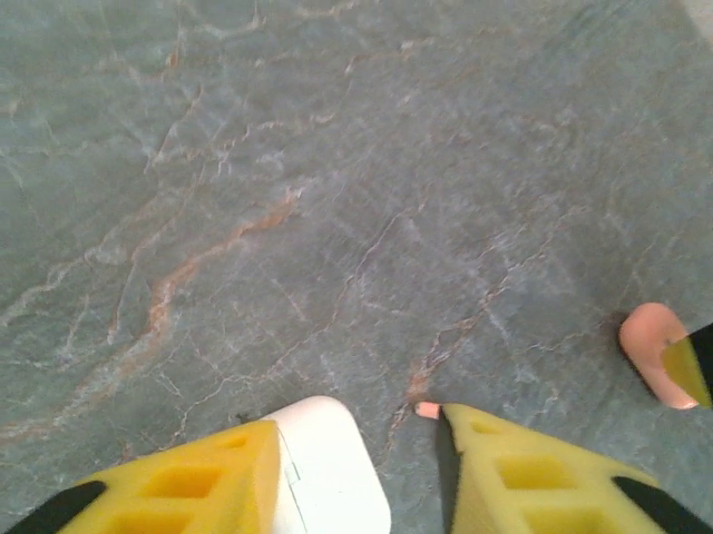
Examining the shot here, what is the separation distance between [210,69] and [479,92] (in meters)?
0.18

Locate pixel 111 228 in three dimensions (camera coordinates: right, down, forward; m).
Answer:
(-0.091, -0.015, 0.166)

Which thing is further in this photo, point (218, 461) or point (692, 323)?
point (692, 323)

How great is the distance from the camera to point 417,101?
26.3 cm

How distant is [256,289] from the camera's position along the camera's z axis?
0.596 ft

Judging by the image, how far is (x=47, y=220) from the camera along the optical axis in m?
0.16

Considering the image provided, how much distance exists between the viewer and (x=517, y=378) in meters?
0.22

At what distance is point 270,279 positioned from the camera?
18.6cm

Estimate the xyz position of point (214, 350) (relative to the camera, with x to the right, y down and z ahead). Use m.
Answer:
(-0.052, 0.032, 0.166)

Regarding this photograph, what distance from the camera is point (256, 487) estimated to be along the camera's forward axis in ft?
0.23

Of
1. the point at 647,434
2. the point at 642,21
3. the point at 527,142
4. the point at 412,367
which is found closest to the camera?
the point at 412,367

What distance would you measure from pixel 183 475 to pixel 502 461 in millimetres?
51

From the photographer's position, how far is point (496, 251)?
0.812ft

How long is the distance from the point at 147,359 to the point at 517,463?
0.433 feet

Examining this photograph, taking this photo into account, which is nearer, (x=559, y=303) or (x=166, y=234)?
(x=166, y=234)

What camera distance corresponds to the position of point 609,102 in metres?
0.36

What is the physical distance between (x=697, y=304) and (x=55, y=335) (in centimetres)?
39.0
